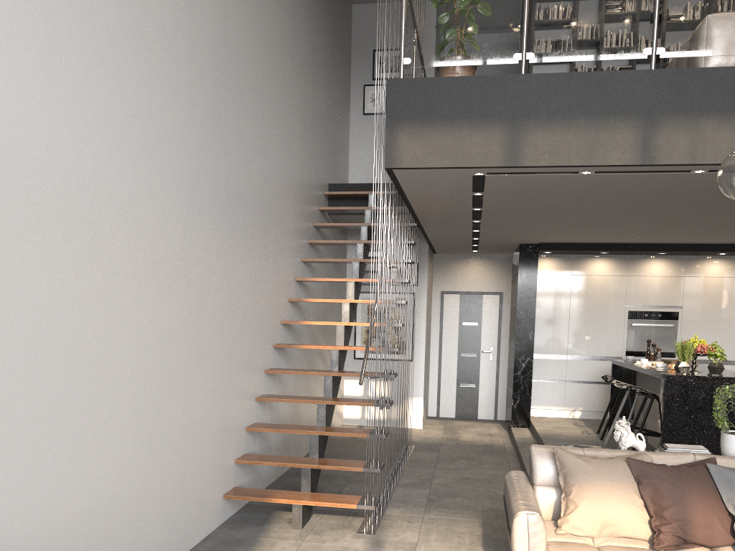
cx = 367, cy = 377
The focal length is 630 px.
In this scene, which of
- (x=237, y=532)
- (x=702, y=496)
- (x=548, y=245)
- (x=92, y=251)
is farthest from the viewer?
(x=548, y=245)

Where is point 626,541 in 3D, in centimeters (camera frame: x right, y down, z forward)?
(146, 92, 354)

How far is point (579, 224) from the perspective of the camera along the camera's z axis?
669cm

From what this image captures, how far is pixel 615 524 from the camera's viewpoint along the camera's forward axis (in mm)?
3558

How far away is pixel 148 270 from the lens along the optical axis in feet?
11.7

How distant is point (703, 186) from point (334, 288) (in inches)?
187

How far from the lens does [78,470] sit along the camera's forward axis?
3004mm

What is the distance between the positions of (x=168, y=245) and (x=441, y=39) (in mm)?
2360

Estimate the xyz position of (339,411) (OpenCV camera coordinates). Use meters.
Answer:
(-0.41, 0.48, 9.02)

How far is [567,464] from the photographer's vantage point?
3.77m

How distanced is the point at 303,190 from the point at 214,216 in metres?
2.46

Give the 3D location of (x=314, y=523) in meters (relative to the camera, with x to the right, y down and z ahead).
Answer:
(-0.41, 1.13, 4.88)

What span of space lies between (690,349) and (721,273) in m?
3.43

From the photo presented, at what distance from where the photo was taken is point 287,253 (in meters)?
6.22

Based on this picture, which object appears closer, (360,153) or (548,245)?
(548,245)

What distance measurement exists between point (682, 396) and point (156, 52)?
500cm

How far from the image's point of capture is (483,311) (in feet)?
32.9

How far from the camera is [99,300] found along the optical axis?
312cm

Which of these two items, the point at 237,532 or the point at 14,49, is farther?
the point at 237,532

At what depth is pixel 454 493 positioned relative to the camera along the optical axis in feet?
19.0

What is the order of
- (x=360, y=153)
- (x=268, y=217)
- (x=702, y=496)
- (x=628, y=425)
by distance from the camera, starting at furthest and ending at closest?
(x=360, y=153), (x=268, y=217), (x=628, y=425), (x=702, y=496)

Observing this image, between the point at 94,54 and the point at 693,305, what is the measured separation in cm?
800

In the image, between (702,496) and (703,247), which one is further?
(703,247)
